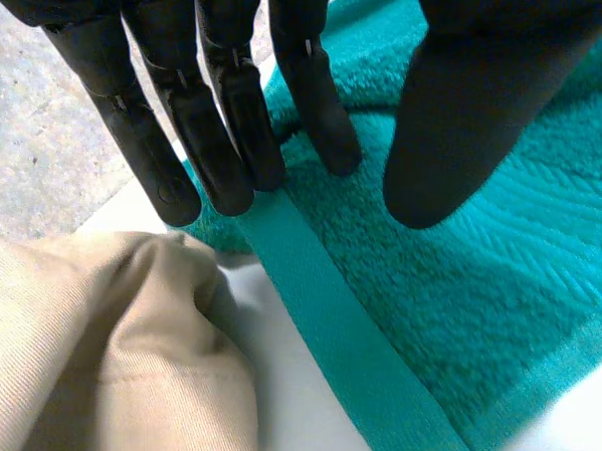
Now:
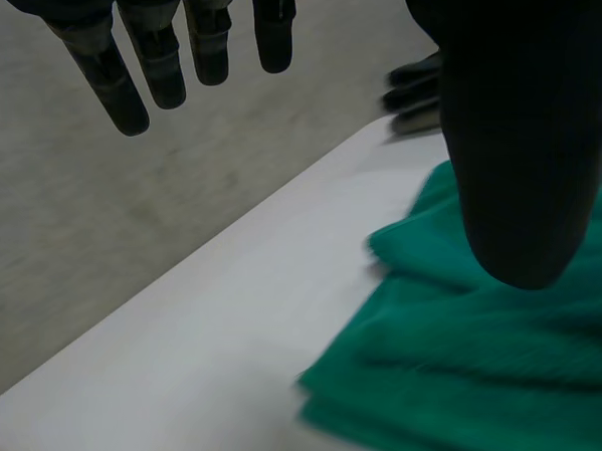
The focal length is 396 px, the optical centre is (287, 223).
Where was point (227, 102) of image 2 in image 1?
out of view
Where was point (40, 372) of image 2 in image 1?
[92, 220]
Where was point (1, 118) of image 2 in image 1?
out of view
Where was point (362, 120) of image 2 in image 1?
out of view
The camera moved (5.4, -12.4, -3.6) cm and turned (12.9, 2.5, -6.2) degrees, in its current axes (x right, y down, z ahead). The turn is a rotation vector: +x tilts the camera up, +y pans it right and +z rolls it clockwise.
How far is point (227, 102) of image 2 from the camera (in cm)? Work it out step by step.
Same point in image 1: out of view, so can't triangulate
Depth ≈ 75.8 cm
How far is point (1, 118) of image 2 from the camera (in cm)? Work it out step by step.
Same point in image 1: out of view, so can't triangulate
Depth ≈ 54.3 cm
